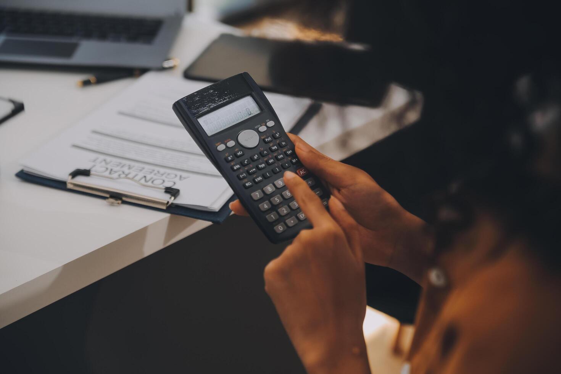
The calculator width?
79 mm
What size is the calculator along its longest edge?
176 mm
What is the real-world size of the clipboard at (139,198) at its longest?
314 mm
